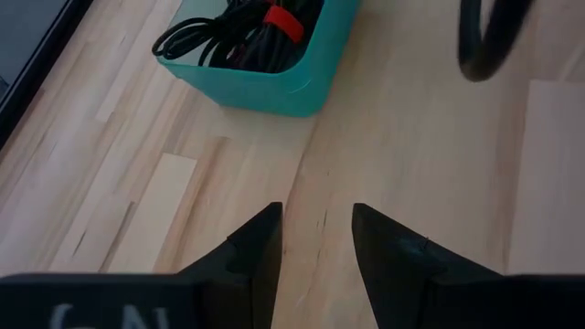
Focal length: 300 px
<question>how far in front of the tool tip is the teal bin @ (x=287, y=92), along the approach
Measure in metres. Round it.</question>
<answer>About 0.11 metres, forward only.</answer>
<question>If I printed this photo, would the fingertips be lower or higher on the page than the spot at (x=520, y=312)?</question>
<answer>The fingertips are higher in the photo.</answer>
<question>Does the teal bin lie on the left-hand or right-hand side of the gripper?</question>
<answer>Pretty sure it's left.</answer>
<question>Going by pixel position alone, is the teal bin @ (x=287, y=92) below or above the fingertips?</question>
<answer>In the picture, the teal bin @ (x=287, y=92) is above the fingertips.</answer>
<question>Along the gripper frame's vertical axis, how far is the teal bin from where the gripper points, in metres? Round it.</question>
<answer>Moving 0.03 metres up aligns it.</answer>
